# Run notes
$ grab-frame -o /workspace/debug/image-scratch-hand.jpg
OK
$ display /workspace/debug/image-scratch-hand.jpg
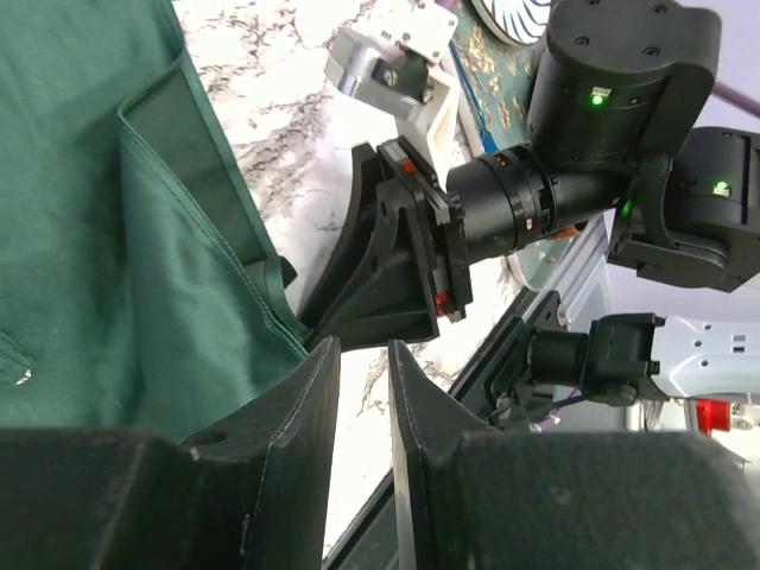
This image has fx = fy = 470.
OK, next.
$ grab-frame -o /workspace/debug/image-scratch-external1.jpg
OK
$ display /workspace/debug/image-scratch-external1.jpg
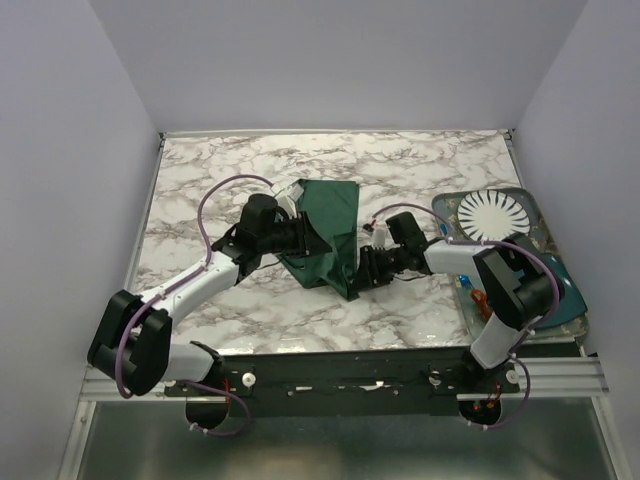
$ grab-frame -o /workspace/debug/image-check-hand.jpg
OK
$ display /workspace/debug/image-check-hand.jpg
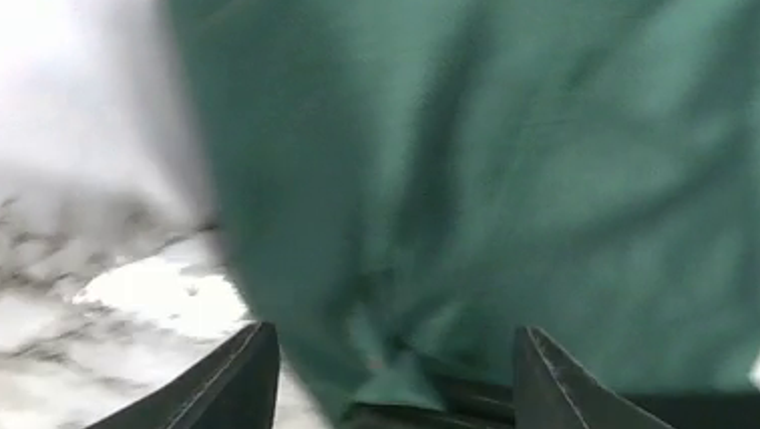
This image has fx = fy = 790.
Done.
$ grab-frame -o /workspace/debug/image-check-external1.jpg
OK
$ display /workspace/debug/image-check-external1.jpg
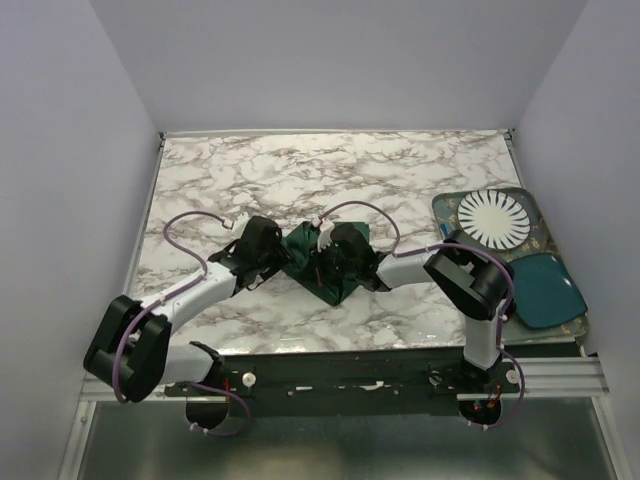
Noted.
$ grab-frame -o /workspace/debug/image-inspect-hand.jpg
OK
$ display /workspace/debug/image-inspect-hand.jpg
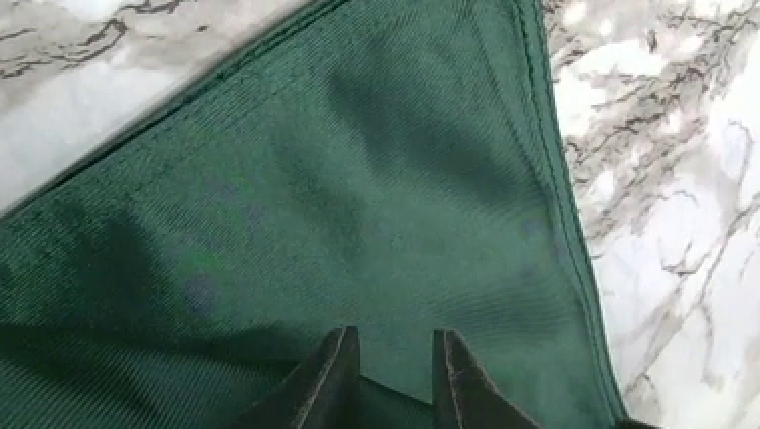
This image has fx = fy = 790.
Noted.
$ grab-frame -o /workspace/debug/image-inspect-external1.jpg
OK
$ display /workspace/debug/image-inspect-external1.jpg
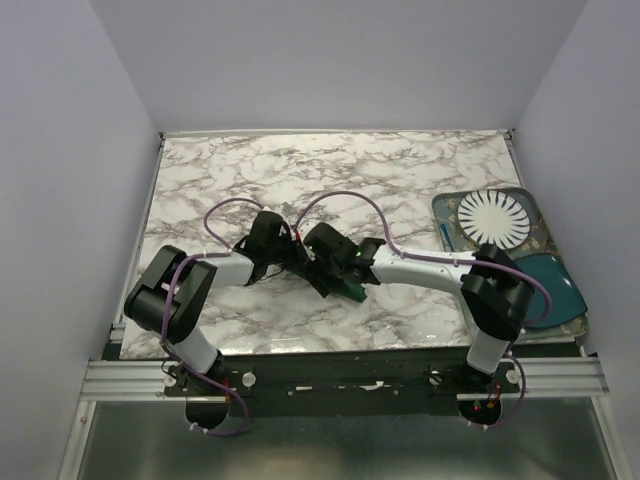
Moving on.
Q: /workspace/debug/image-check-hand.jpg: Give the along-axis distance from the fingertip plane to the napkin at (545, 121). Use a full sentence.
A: Along the gripper's pointing direction, the napkin at (545, 121) lies ahead of the fingertips by 8.9 centimetres.
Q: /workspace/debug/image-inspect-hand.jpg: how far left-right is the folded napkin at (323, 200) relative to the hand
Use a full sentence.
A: I need to move sideways to line up with the folded napkin at (323, 200), and the move is 1.4 centimetres left.
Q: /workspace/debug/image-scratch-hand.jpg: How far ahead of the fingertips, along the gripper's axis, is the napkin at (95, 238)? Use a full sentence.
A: Ignoring sideways offset, the napkin at (95, 238) is ahead of the fingertips along the gripper's pointing direction by 7.6 centimetres.
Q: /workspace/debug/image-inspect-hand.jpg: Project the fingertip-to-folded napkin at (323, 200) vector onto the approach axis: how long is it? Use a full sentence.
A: The approach-axis offset between the TCP and the folded napkin at (323, 200) is 2.6 centimetres.
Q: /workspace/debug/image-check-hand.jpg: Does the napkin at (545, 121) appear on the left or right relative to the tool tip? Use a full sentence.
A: To center on the napkin at (545, 121), the arm must translate right.
